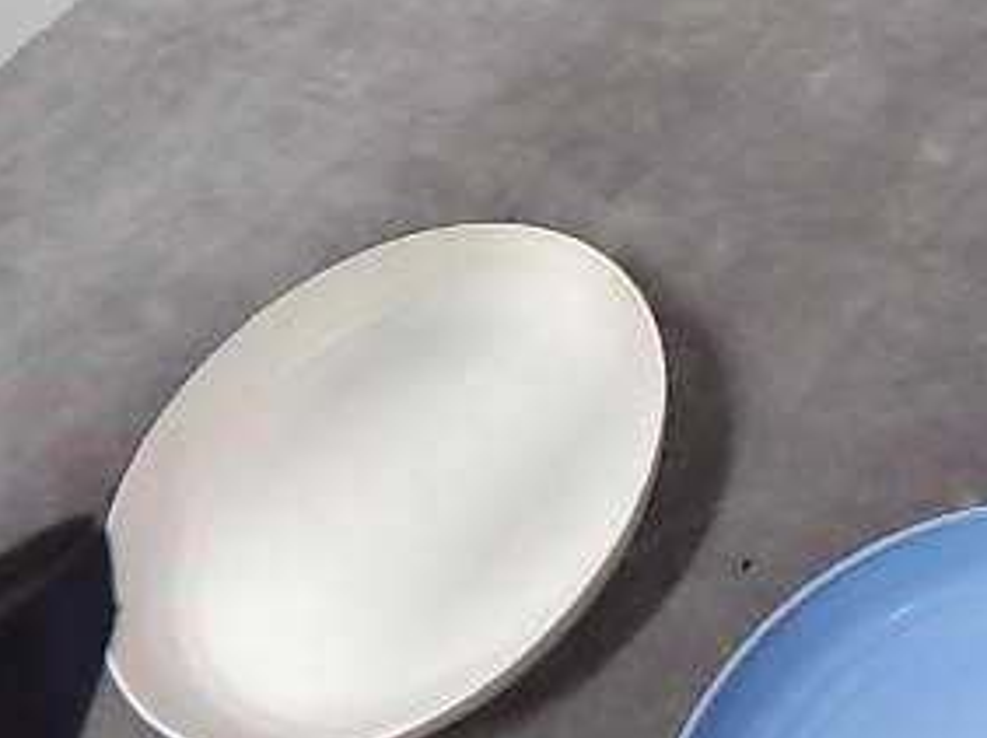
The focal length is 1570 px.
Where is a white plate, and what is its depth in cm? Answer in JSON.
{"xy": [386, 494], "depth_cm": 52.3}
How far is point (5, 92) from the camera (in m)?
0.796
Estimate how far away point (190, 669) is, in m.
0.491
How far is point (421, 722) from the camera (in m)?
0.434
